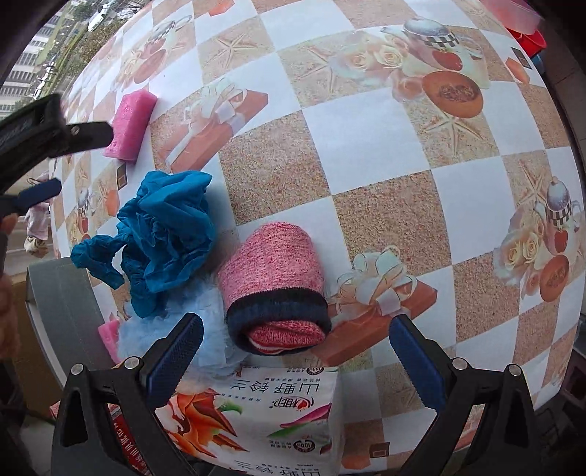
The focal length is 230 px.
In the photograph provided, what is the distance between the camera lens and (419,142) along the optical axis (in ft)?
0.378

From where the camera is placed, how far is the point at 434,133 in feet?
0.365

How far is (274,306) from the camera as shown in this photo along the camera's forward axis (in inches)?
3.88

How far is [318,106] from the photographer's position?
12.6 centimetres

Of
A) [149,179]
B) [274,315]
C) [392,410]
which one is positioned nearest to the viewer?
[274,315]

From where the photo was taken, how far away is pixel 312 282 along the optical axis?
0.112 m

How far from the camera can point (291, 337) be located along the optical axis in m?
0.105

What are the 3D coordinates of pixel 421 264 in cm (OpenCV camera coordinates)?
(8.0, 0.9, 12.7)

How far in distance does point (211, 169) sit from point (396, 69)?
154 millimetres

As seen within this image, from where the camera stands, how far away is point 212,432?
0.107m

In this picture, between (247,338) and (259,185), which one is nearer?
(247,338)

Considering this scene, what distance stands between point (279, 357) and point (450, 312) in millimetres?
130

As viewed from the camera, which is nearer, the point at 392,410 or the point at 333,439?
the point at 333,439

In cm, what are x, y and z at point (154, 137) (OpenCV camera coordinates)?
(-12.9, -10.3, 15.8)

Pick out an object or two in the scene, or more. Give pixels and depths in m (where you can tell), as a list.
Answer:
- printed snack packet (264, 417): 0.102 m
- navy cuff (276, 294): 0.101 m
- grey box (62, 304)

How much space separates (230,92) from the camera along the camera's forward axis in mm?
137

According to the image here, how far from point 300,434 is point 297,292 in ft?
0.270

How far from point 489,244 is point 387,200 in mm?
83
